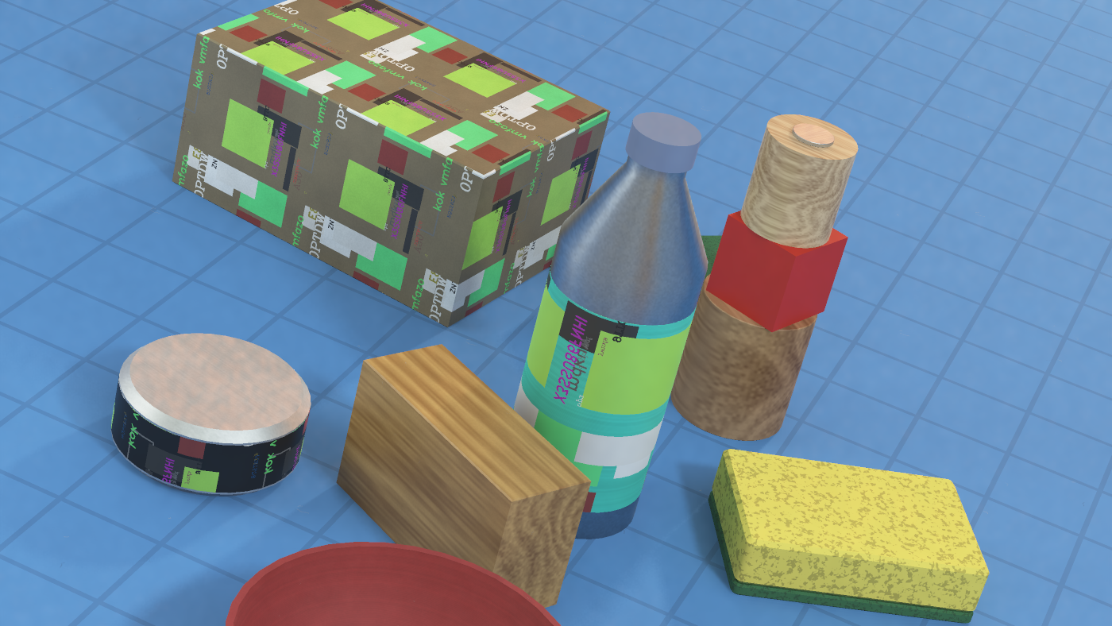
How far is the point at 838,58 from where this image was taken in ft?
5.420

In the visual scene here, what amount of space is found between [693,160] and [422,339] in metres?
0.235

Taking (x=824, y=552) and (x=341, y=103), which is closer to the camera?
(x=824, y=552)

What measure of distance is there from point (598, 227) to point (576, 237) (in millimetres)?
12

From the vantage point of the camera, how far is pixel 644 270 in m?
1.030

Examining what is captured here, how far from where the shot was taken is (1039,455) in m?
1.254

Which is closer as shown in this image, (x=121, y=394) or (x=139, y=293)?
(x=121, y=394)

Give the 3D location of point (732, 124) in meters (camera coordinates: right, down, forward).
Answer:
(0.110, -0.118, 1.520)

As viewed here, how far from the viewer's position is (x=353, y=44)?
1281mm

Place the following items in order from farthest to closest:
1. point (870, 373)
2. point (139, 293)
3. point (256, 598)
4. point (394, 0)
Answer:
point (394, 0)
point (870, 373)
point (139, 293)
point (256, 598)

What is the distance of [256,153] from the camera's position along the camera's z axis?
49.45 inches

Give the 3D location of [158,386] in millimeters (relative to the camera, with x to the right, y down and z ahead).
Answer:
(-173, 32, 1061)

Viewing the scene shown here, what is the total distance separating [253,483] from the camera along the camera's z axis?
1061 mm

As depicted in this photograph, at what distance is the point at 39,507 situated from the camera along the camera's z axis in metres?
1.027

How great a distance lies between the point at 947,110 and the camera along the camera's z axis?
1.618m

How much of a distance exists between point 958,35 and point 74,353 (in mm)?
823

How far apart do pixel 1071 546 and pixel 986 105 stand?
0.522 metres
